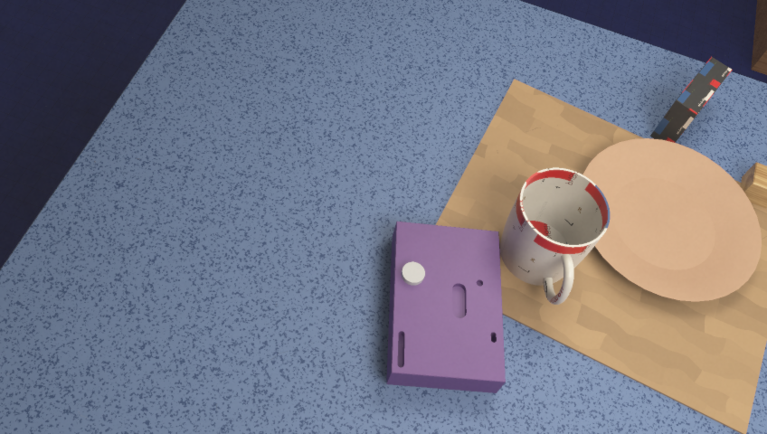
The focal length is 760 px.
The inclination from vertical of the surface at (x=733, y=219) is 68°.
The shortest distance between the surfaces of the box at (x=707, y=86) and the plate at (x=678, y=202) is 8 mm.
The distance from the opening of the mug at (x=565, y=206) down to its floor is 96 mm.
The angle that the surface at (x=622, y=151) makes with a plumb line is 68°.
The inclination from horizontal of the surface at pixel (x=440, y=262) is 0°.
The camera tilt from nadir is 32°.
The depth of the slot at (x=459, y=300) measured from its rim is 7 mm.
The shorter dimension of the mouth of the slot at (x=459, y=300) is 14 mm.
